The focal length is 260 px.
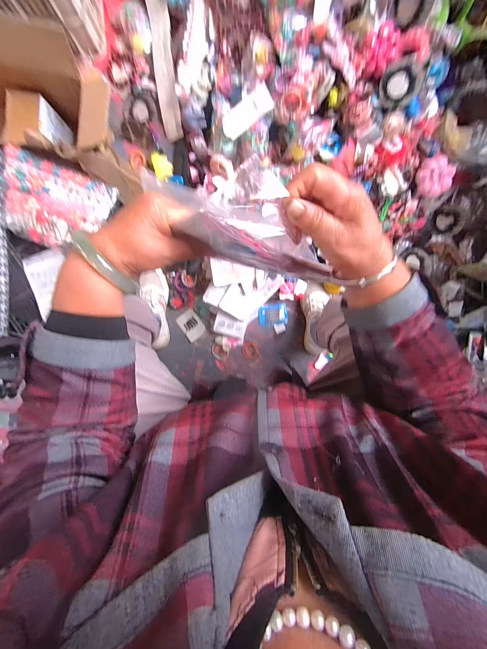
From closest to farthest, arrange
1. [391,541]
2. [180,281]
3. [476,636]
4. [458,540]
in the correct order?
[476,636], [391,541], [458,540], [180,281]

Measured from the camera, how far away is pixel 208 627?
12.2 centimetres

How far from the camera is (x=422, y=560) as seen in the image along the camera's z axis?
0.126 metres

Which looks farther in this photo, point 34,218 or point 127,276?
point 34,218

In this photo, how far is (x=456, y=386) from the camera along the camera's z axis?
27.2 cm

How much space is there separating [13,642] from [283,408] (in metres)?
0.220

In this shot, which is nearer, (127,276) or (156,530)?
(156,530)

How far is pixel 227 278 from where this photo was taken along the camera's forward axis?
688mm

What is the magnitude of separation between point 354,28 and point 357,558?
3.214 ft

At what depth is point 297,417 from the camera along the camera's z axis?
263mm

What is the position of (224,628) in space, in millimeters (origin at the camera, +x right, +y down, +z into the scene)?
(-9, 147, 125)

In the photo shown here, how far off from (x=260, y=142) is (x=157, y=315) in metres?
0.536

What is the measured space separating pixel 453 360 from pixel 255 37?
0.777 m

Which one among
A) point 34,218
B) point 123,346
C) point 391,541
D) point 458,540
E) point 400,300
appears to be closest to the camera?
point 391,541

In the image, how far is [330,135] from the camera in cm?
68.7

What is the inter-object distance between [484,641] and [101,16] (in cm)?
123.2

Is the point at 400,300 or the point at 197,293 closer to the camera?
the point at 400,300

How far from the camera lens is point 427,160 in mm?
697

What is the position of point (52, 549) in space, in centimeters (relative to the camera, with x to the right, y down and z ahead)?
(-11.0, 13.0, 15.0)

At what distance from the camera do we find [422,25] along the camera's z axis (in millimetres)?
587

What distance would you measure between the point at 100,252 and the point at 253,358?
0.634 meters

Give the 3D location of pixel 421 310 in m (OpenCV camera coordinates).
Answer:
(0.176, -0.014, 0.255)

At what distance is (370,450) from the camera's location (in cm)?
23.6
